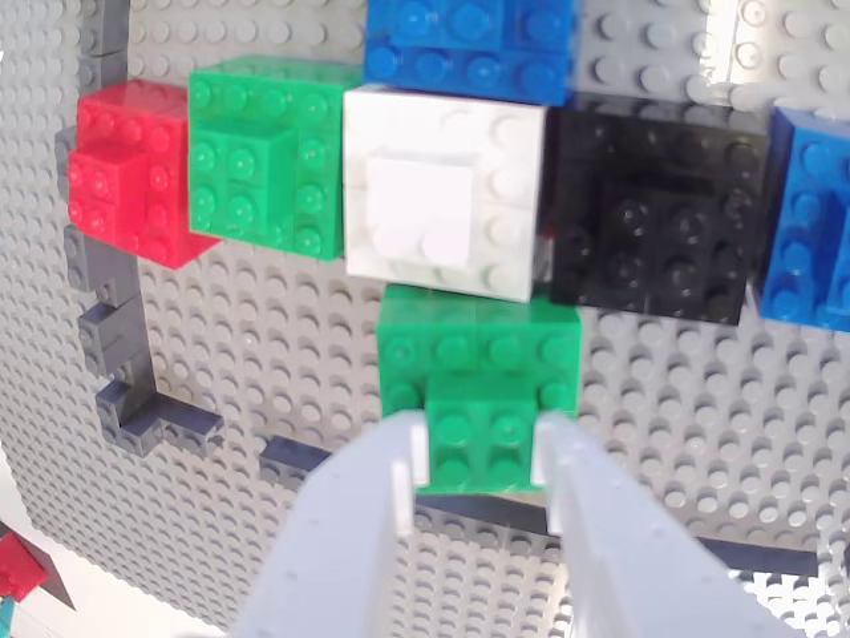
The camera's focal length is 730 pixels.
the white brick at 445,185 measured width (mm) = 32
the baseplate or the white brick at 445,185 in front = white brick
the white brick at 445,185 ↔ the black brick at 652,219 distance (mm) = 32
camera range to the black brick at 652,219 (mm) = 106
